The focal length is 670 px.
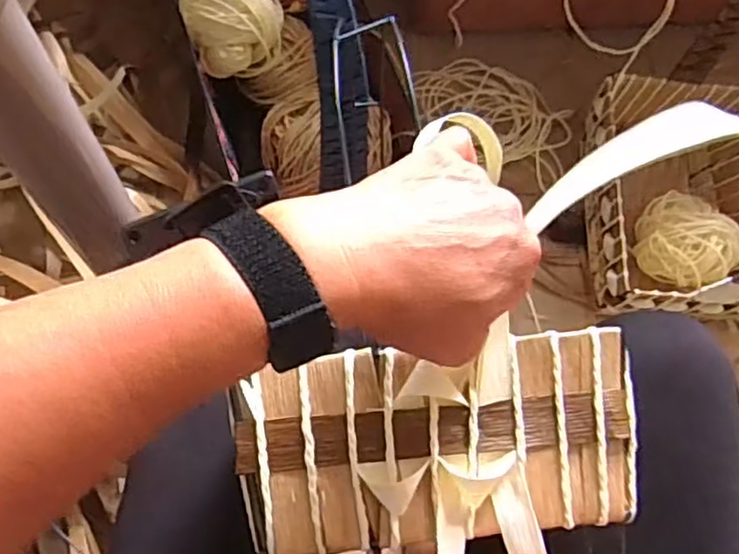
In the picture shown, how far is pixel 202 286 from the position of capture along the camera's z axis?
8.94 inches

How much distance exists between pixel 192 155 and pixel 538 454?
0.92 meters

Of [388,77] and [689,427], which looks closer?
[689,427]

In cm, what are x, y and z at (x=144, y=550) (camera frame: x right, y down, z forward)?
(-15.3, 18.5, 44.8)

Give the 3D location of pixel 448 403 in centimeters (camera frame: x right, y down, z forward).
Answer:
(4.1, 6.7, 35.3)

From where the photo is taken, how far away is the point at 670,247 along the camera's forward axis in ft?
3.12

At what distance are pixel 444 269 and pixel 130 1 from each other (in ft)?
4.28

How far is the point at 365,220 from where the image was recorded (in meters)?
0.27

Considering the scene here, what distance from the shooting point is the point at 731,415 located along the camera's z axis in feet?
1.62

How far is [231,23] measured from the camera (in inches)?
39.21

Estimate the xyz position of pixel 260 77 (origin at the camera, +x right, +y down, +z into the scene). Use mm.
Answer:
(-173, -313, 1078)

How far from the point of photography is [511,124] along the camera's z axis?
1.17 m

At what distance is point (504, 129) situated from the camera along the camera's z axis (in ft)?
3.84

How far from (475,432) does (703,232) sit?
2.454 feet

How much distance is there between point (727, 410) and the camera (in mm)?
496

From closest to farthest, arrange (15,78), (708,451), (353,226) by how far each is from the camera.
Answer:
(353,226) → (15,78) → (708,451)

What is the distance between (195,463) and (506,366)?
9.04 inches

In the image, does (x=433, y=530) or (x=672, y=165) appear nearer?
(x=433, y=530)

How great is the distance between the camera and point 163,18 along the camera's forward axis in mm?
1220

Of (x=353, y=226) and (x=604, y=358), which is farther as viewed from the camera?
(x=604, y=358)

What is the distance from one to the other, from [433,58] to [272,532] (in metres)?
1.06

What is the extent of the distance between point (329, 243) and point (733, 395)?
1.290 feet

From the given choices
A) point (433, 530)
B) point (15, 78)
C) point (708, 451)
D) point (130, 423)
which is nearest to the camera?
point (130, 423)
